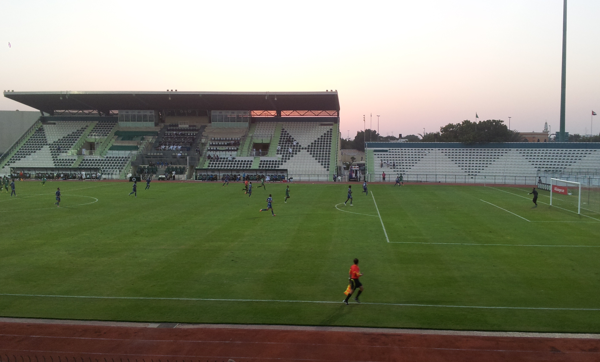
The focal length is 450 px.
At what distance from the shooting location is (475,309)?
1251 cm

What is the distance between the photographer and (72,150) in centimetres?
6719

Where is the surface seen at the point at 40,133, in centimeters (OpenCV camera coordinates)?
(-4200, -775, 7196)

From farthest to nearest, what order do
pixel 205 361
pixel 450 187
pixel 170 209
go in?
pixel 450 187, pixel 170 209, pixel 205 361

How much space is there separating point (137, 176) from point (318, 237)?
4537cm

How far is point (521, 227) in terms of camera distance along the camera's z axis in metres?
24.7

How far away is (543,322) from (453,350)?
3.07m

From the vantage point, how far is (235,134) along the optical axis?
7114 cm

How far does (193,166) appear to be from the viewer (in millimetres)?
64508

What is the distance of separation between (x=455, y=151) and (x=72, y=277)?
60720mm

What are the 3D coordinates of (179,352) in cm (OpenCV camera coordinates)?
(-267, 381, 993)

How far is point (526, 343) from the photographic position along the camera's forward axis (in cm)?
1052

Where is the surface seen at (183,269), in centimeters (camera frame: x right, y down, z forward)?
(-415, 315, 1601)

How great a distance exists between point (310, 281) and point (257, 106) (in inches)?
2279

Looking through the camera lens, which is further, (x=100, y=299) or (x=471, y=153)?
(x=471, y=153)

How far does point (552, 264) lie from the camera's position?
17026mm

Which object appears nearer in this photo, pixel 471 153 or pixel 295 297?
pixel 295 297

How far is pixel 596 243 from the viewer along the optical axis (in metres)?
20.8

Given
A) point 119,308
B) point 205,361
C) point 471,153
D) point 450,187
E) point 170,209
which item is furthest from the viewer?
point 471,153

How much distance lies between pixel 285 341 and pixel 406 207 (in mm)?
23583

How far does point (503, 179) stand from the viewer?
196ft

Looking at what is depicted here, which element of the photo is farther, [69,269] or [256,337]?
[69,269]

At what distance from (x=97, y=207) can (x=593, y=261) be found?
28.8 m
